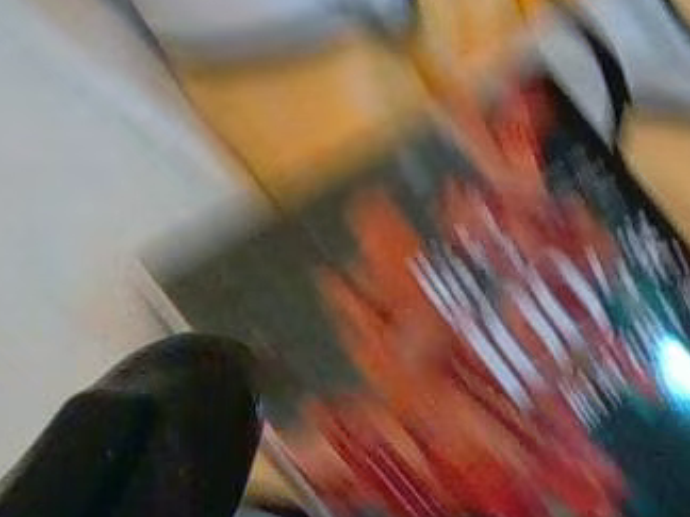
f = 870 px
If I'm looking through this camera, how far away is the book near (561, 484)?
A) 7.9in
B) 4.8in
A)
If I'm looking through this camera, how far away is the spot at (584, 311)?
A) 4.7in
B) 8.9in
B)
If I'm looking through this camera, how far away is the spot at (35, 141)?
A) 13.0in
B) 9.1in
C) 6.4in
B)
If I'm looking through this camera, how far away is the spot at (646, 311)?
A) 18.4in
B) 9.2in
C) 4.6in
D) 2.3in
B)
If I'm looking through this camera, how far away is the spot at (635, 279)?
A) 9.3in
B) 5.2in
A)
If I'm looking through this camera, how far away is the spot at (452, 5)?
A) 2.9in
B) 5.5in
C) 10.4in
C)
